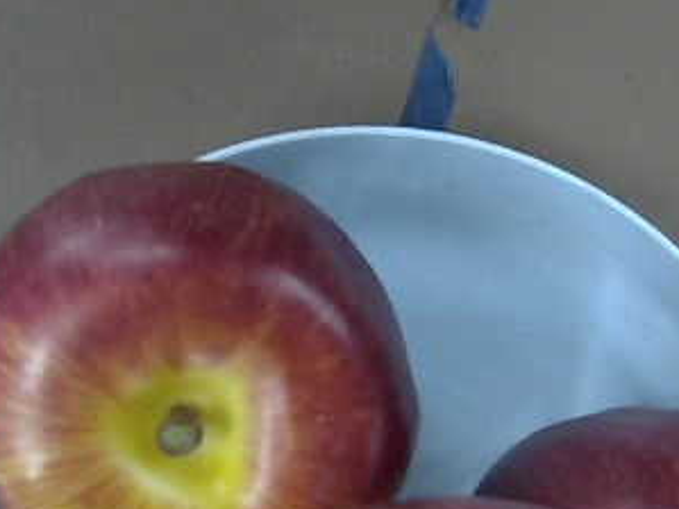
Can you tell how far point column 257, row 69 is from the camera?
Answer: Roughly 22.3 centimetres from the viewpoint.
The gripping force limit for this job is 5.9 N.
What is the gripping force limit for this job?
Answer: The gripping force limit is 5.9 N.
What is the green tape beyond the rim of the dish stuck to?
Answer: The tape is actually blue, and it is on the brownish-grey surface.
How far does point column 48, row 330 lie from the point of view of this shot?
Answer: Its depth is about 15.6 centimetres.
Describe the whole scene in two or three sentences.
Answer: Shiny red fruit, including an apple with a yellow area around its stem, sits in or over a pale, round-rimmed dish. The dish rests on a plain brownish-grey surface. Pieces of blue tape are on the surface beyond the rim.
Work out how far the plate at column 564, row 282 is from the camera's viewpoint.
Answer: 21.7 centimetres, roughly.
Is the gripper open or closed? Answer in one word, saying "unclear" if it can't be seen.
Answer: Unclear
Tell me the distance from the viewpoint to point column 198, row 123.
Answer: Depth: 22.3 centimetres.
